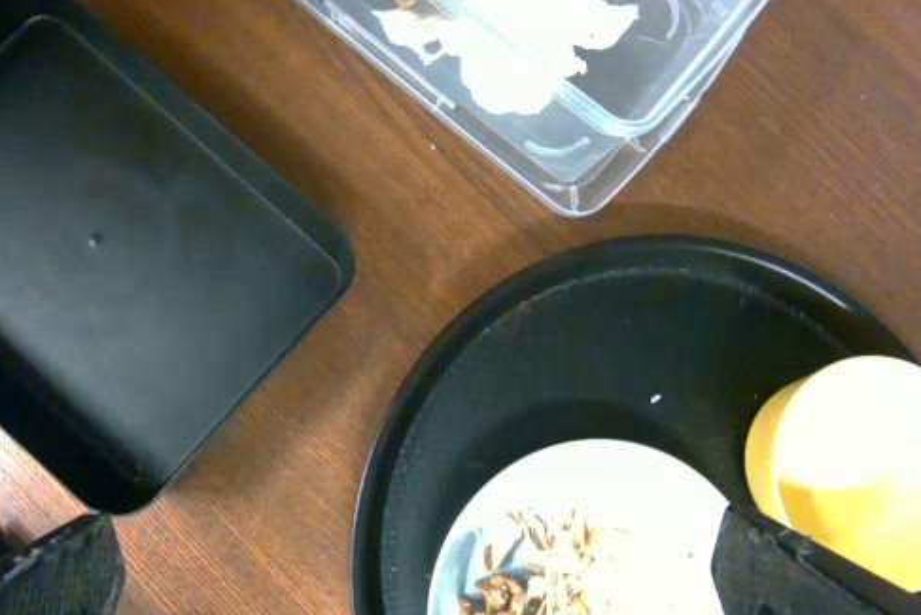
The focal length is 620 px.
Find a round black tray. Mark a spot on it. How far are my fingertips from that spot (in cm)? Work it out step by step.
Where the fingertips would meet: pixel (417, 542), depth ≈ 9.5 cm
Round black tray: pixel (634, 343), depth ≈ 36.4 cm
Ahead = object depth - fingertip depth = 36.4 - 9.5 = 26.9 cm
Right of the fingertips ≈ 12.6 cm
Down from the fingertips ≈ -2.3 cm
Straight-line distance = √(ahead² + right² + down²) = √(26.9² + 12.6² + (-2.3)²) = 29.8 cm
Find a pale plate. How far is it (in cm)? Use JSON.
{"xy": [604, 477], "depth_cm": 34.4}
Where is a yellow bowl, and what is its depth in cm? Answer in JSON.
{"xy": [868, 462], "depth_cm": 35.3}
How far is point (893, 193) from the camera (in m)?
0.394
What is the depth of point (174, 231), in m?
0.354
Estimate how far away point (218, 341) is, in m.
0.347
